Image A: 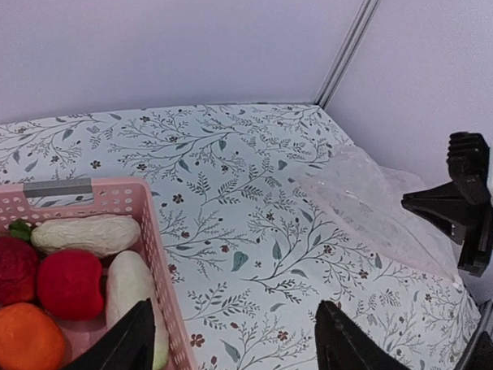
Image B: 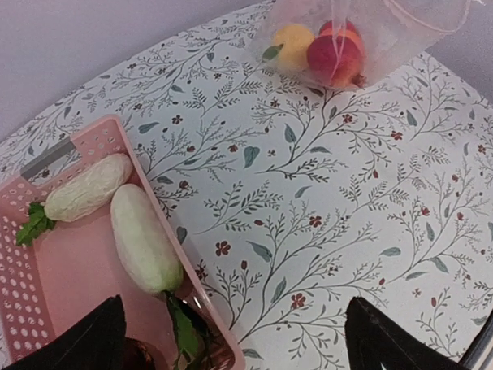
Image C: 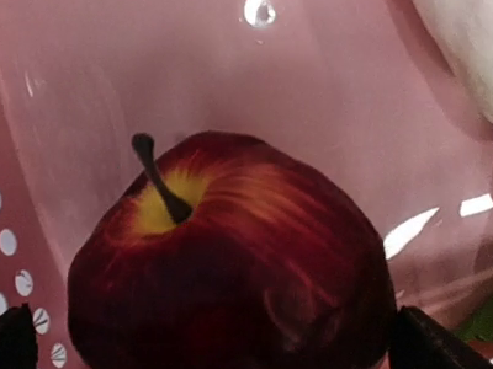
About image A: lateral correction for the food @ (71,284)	left
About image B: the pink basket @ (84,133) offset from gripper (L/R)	17.3 centimetres to the left
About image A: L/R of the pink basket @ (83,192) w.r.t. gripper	left
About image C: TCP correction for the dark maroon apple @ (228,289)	0.3 centimetres to the right, 3.0 centimetres up
